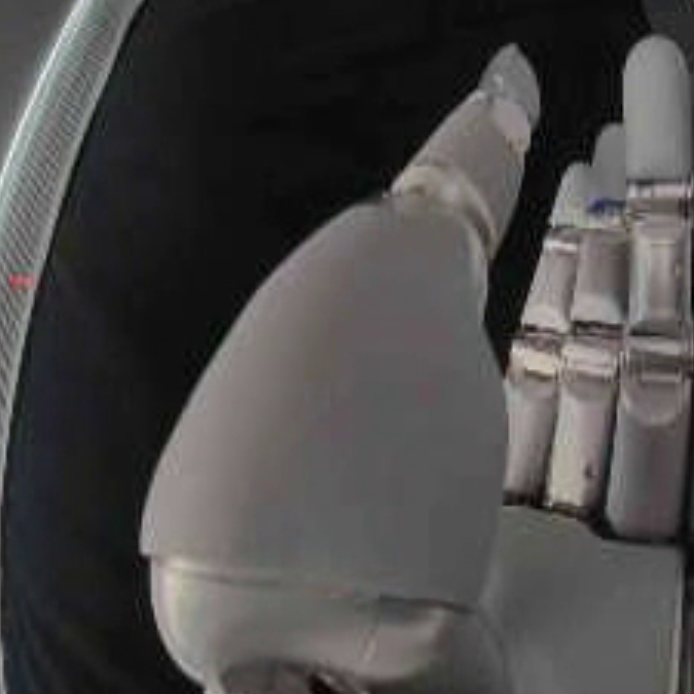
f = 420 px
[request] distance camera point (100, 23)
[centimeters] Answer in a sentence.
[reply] Seen from the camera, point (100, 23) lies at a depth of 128.2 cm.
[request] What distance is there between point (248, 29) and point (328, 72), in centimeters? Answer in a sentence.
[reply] The vector from point (248, 29) to point (328, 72) has a length of 34.8 cm.
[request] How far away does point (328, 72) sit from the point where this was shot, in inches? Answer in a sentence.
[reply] From where the picture was taken, point (328, 72) is about 33.9 in away.
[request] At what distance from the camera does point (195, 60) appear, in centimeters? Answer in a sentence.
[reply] From where the picture was taken, point (195, 60) is about 109.4 cm away.
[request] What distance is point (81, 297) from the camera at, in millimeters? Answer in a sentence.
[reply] Point (81, 297) appears at a camera distance of 1044 mm.
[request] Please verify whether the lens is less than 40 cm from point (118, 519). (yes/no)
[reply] no
